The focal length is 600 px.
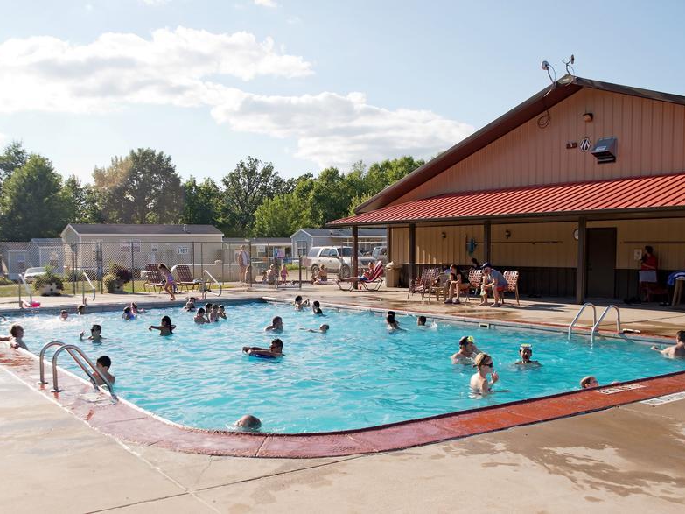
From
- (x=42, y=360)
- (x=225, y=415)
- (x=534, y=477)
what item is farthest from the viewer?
(x=225, y=415)

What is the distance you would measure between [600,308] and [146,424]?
534 inches

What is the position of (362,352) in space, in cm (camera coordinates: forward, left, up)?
(1274, -43, -204)

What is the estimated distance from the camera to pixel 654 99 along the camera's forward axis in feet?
54.4

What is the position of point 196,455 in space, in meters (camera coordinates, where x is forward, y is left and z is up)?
(4.64, 1.13, -1.54)

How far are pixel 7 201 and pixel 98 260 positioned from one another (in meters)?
40.5

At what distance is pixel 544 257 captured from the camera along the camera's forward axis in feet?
66.1

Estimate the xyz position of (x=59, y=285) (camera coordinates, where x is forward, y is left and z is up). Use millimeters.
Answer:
(22368, 10553, -1048)

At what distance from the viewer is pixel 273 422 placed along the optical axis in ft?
26.6

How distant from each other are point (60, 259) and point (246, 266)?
1853cm

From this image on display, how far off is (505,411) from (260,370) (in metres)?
6.36

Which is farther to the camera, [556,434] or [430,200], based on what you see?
[430,200]

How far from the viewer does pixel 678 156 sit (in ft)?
54.2

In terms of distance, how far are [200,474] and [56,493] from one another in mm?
924

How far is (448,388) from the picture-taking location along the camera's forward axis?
9.73m

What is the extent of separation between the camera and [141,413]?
5883 mm

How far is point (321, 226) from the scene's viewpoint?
7052 centimetres

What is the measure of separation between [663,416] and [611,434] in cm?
95

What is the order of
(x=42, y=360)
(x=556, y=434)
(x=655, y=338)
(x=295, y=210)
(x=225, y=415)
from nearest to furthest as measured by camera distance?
(x=556, y=434), (x=42, y=360), (x=225, y=415), (x=655, y=338), (x=295, y=210)

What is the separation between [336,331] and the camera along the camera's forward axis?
49.8 feet

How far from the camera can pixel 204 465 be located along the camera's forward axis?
4422mm

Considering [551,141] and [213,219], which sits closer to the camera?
[551,141]

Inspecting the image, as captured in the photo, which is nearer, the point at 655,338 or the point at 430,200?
the point at 655,338
